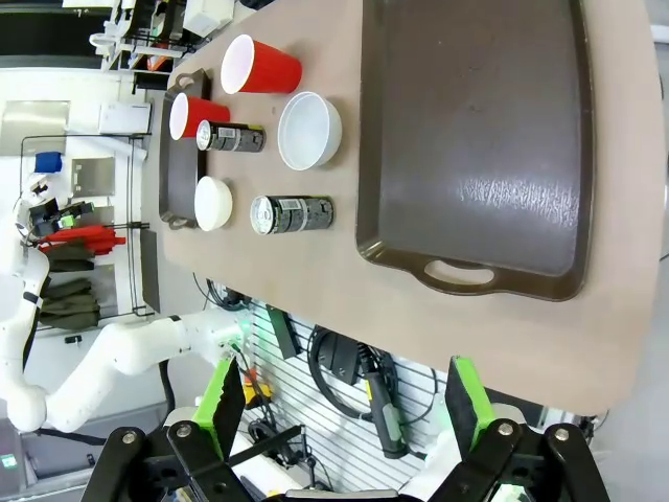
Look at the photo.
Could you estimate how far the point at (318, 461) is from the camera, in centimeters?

89.4 centimeters.

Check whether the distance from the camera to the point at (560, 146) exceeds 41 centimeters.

Nope.

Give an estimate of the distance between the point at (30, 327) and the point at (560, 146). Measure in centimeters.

113.8 centimeters.

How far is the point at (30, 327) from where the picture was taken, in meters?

0.748 meters.

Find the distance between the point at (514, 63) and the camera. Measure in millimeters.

335 millimeters.

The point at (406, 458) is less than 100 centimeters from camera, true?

Yep.

